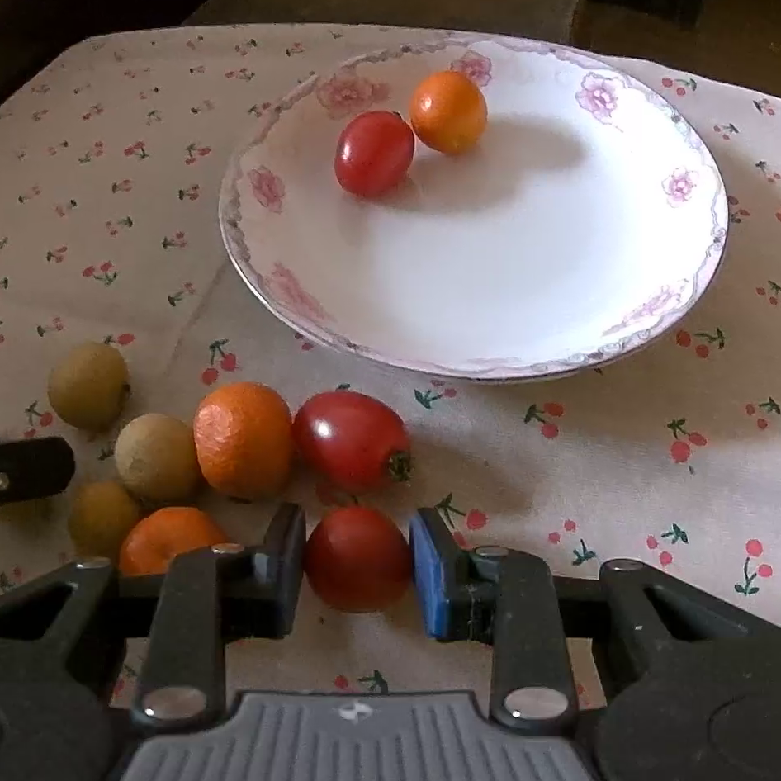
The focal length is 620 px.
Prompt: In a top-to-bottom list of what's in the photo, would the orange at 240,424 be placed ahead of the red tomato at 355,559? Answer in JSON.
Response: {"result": "yes"}

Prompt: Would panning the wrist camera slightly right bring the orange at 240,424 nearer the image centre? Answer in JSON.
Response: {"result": "no"}

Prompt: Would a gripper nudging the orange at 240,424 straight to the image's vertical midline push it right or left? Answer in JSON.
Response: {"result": "right"}

